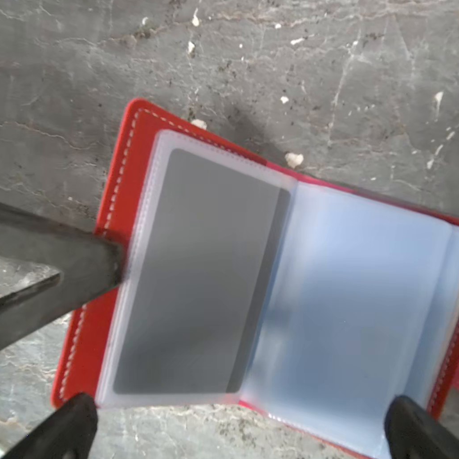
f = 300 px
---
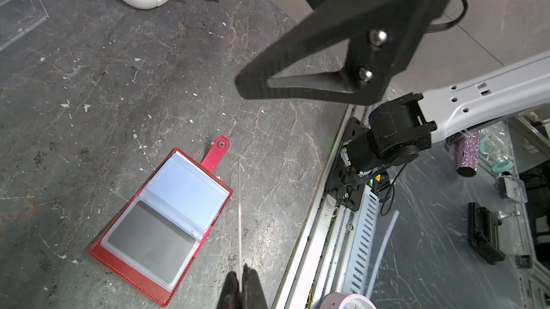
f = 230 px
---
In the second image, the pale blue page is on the left.
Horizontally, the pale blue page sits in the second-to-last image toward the right.
